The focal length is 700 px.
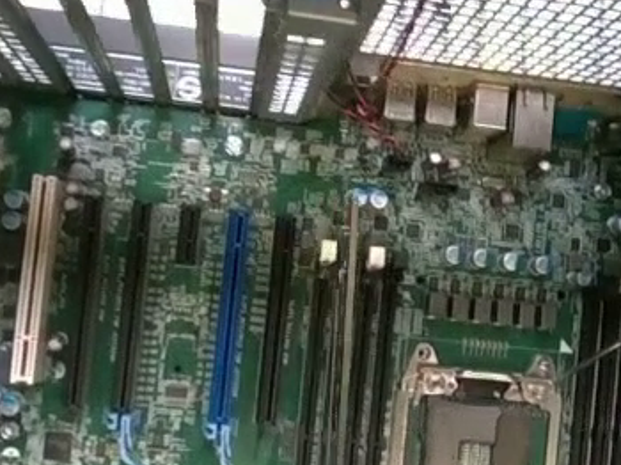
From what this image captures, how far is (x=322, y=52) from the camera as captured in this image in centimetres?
23.3

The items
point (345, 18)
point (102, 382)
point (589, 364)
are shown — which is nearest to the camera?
point (345, 18)

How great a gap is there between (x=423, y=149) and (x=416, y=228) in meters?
0.04

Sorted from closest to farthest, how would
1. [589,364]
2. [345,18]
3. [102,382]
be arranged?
[345,18] → [102,382] → [589,364]

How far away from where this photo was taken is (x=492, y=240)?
322mm

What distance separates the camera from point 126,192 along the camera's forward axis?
0.30m

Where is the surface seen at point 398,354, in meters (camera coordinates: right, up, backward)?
(0.039, -0.054, -0.310)

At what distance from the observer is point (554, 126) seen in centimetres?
32.4

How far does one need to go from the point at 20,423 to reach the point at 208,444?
0.08m

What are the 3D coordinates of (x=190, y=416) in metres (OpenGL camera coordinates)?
(-0.052, -0.080, -0.295)

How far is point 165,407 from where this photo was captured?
11.59 inches

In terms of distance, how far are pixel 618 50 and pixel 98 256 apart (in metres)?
0.21

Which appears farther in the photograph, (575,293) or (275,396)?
(575,293)

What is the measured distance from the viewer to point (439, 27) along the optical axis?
0.26m

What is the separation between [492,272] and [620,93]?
0.298 feet

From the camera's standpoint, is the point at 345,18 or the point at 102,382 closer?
the point at 345,18

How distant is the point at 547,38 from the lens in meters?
0.25

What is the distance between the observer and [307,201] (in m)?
0.31

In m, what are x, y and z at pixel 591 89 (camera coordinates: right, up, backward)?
(0.116, 0.059, -0.300)

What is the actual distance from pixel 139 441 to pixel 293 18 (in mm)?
185

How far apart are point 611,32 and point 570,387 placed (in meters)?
0.16

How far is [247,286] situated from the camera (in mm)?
305

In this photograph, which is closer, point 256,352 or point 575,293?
point 256,352
